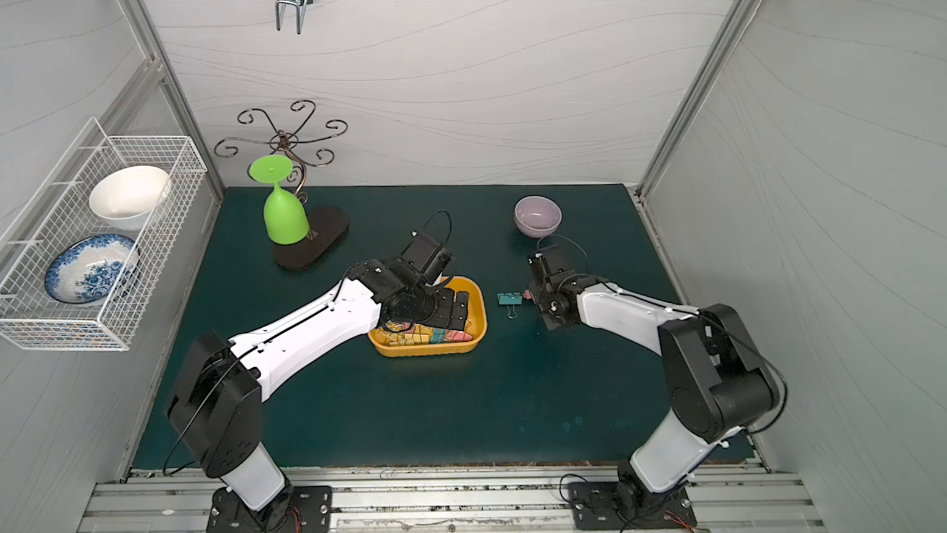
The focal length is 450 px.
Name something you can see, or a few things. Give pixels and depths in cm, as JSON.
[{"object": "aluminium base rail", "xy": [328, 503], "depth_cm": 74.9}, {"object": "green plastic wine glass", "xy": [287, 221], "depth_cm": 87.0}, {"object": "purple ceramic bowl", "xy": [537, 216], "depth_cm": 114.7}, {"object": "black metal cup stand", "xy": [326, 225], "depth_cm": 113.9}, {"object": "blue patterned plate", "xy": [86, 268], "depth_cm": 65.9}, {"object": "white wire basket", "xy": [91, 252], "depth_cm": 65.8}]
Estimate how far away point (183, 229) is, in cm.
74.1
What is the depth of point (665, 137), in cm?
113.8
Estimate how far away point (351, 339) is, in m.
0.563
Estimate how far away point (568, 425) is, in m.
0.844
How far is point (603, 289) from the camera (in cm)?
66.1
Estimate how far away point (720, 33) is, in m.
0.933
